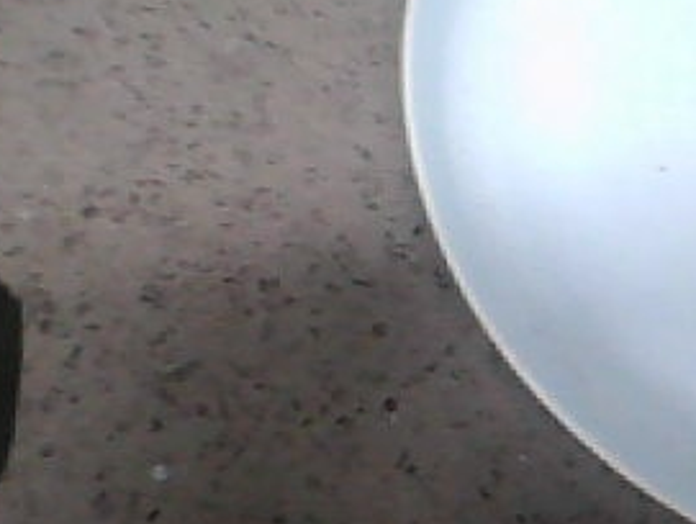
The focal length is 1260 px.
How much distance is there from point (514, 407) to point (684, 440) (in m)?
0.031

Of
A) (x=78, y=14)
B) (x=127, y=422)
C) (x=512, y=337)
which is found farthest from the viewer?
(x=78, y=14)

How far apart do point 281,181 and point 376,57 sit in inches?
1.28

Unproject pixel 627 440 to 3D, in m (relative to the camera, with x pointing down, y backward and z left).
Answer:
(0.029, -0.214, -0.047)

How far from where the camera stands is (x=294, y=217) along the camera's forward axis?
247 millimetres

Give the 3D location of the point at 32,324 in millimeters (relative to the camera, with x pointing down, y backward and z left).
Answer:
(11, -244, 58)

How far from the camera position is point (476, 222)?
229 mm

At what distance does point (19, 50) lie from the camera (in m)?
0.261

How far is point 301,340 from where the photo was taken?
0.786 ft

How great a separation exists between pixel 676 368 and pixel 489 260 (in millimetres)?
40

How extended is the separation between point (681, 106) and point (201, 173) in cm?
9.7

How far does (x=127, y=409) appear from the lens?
0.238 meters

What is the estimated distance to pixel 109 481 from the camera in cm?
23.5

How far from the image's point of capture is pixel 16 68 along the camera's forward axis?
0.260 meters

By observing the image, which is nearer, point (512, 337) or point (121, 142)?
point (512, 337)

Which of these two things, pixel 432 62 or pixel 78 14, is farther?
pixel 78 14

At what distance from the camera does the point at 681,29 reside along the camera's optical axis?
25.3cm

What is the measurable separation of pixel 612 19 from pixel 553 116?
0.026 m

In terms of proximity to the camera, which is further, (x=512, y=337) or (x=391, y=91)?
(x=391, y=91)

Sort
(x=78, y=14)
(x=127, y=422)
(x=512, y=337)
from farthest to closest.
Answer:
(x=78, y=14) → (x=127, y=422) → (x=512, y=337)

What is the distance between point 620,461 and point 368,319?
5.5 centimetres

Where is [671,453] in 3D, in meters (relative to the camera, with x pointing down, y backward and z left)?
(0.032, -0.217, -0.055)

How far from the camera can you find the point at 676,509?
0.206 meters
